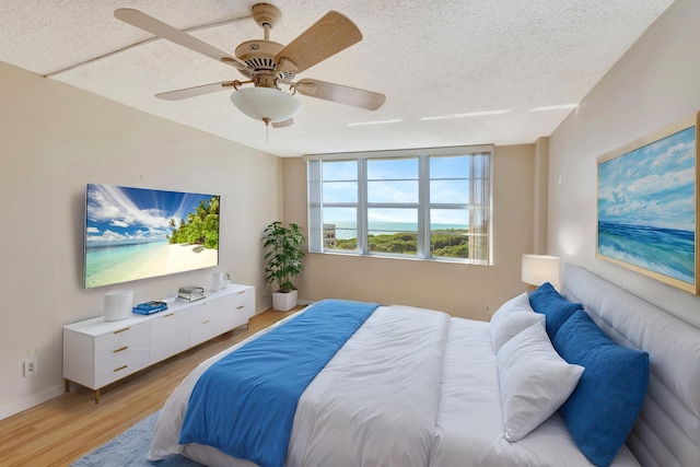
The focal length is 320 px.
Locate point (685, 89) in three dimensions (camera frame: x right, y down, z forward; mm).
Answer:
(1441, -621, 1370)

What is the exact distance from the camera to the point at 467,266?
443cm

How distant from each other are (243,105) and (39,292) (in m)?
2.34

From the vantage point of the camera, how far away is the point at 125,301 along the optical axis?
8.98ft

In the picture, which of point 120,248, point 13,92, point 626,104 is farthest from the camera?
point 120,248

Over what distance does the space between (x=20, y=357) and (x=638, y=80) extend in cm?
441

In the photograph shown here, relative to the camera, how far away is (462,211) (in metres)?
4.51

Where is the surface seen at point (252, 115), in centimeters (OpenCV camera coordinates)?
(-48, -58, 158)

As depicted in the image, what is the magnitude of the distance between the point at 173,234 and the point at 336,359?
238 centimetres

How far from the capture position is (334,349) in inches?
83.5

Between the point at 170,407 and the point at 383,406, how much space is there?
126 cm

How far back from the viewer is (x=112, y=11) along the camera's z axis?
1.59 m

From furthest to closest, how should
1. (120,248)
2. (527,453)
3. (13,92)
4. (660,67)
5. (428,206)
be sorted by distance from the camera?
(428,206), (120,248), (13,92), (660,67), (527,453)

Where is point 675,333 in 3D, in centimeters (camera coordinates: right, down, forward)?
(123, 38, 121)

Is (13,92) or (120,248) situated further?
(120,248)

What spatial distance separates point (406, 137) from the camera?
3902 millimetres

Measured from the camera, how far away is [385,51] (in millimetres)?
1935

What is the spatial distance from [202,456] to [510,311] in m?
2.20

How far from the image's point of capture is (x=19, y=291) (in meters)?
2.32

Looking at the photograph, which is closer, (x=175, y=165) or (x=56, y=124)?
(x=56, y=124)

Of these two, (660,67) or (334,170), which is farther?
(334,170)

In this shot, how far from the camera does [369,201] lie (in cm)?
498

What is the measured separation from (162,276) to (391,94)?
2.87m
